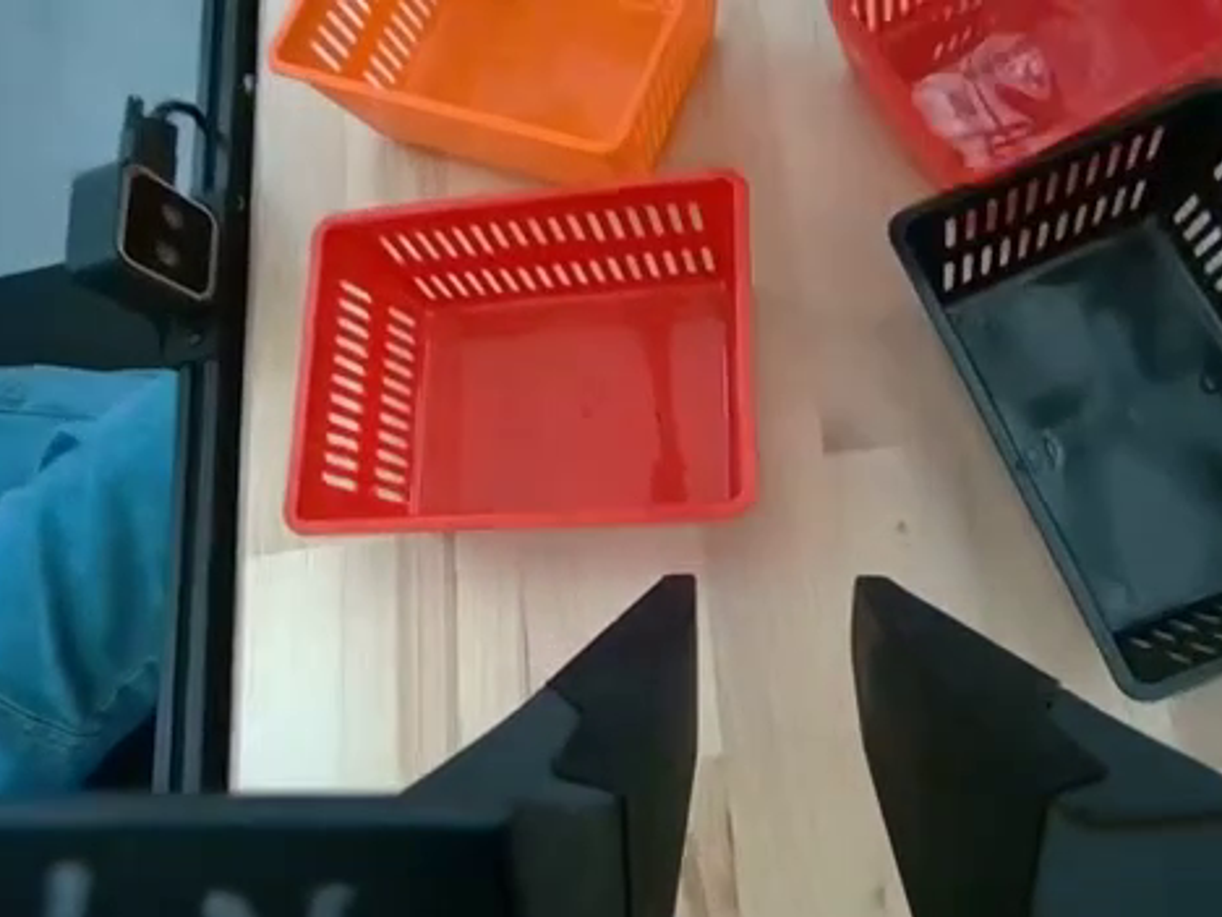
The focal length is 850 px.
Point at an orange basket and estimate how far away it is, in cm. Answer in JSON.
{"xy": [531, 87], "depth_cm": 36.6}
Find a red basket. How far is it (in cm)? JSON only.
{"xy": [526, 395], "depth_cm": 32.9}
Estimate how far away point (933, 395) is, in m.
0.30
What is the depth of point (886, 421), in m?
0.30
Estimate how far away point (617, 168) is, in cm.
30.0
